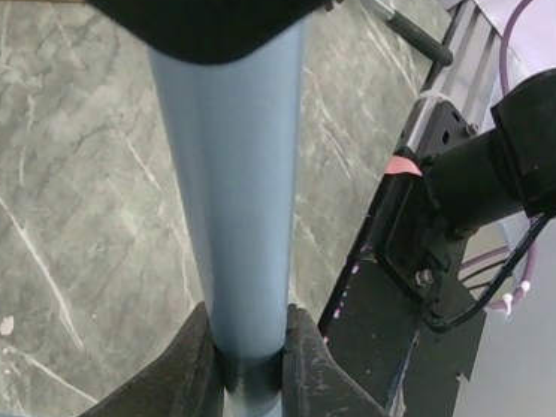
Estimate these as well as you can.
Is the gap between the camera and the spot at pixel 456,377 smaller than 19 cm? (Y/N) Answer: N
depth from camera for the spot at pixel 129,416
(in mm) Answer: 82 mm
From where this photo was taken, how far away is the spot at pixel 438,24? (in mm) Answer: 618 mm
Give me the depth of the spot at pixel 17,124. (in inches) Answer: 11.6 in
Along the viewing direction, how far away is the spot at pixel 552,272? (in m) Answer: 0.591 m
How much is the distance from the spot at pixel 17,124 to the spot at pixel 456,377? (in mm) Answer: 316 mm
